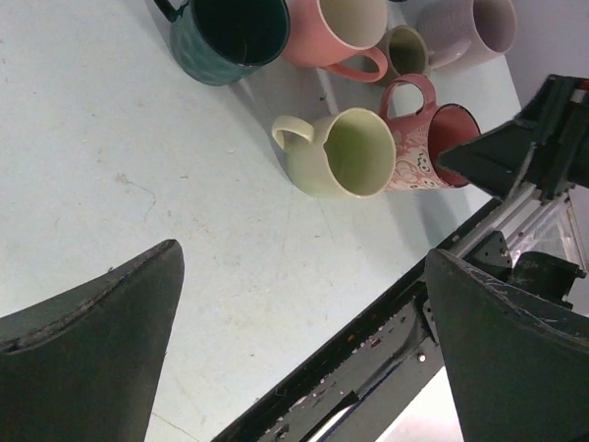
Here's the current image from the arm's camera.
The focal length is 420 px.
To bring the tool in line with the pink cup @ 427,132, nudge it right.
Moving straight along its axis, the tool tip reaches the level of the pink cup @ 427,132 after 23.9 cm.
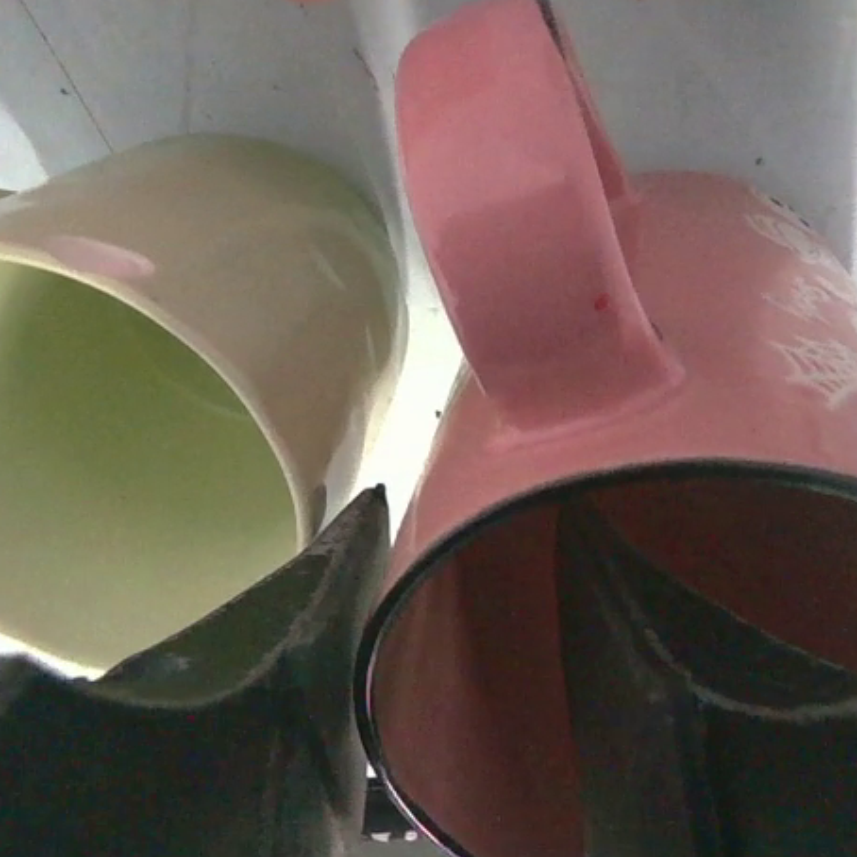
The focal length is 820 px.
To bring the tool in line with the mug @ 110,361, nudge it left.
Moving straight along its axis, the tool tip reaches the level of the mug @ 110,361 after 5.5 cm.
